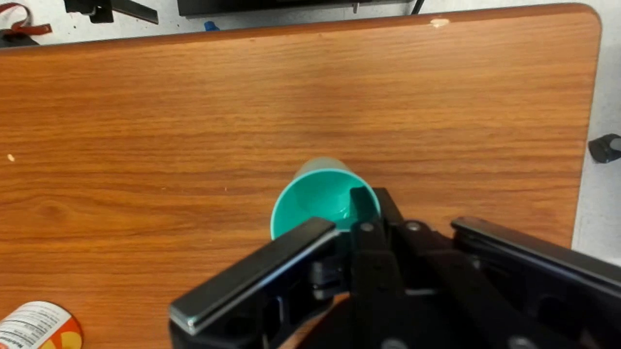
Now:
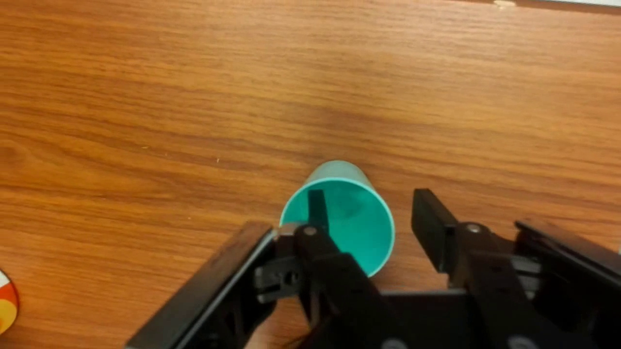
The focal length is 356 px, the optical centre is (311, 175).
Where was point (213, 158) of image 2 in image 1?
[221, 188]
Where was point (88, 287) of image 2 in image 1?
[136, 310]
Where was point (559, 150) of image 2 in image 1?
[508, 135]
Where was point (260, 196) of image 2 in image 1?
[266, 212]
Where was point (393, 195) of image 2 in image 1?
hidden
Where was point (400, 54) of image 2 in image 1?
[360, 77]
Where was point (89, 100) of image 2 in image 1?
[111, 157]
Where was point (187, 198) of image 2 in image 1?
[206, 224]
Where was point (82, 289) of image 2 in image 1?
[132, 313]
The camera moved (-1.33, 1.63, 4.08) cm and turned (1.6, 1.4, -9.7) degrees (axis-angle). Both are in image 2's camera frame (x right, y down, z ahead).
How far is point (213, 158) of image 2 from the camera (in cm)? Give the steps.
In image 1: (221, 188)
Lens distortion: small
With the camera's turn undone = (221, 188) rotated by (-1.6, -1.4, 9.7) degrees = (210, 182)
Parallax in y = 182 − 158 = 24 px
Pixels from centre = 182 − 175 = 7 px
Depth = (focal length × move down − pixels from centre × move ahead) ÷ parallax = (356 × 1.63 − 7 × 4.08) ÷ 24 = (580.28 − 28.56) ÷ 24 = 551.72 ÷ 24 = 23.0 cm
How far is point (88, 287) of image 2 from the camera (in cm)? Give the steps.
In image 1: (136, 310)
Lens distortion: small
With the camera's turn undone = (136, 310) rotated by (-1.6, -1.4, 9.7) degrees = (102, 290)
Parallax in x = 102 − 88 = 14 px
Pixels from centre = 102 − 311 = -209 px
Depth = (focal length × move right − pixels from centre × move ahead) ÷ parallax = (356 × (-1.33) − (-209) × 4.08) ÷ 14 = (-473.48 − (-852.72)) ÷ 14 = 379.24 ÷ 14 = 27.1 cm
